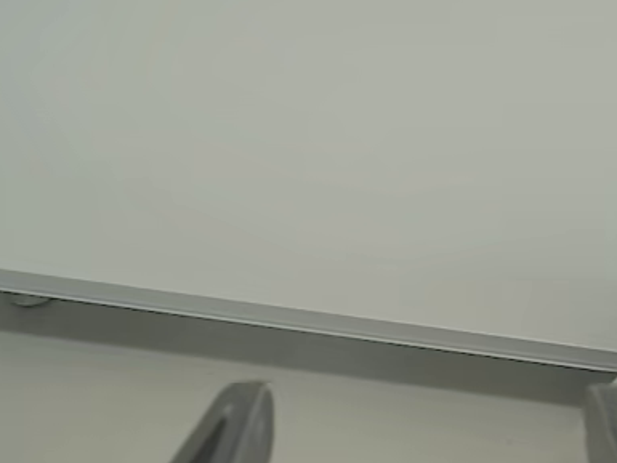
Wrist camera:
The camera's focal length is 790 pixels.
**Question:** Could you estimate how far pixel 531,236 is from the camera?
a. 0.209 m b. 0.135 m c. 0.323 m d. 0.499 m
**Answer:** d

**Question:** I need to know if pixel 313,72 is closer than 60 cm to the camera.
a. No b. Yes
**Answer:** b

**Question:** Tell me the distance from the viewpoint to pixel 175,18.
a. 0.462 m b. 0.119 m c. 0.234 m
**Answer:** a

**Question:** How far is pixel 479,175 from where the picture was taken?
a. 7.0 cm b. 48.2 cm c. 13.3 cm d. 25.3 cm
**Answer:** b

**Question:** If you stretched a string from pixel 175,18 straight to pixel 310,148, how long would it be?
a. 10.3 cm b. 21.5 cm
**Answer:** a

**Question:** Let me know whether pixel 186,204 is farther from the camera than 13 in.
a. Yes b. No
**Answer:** a

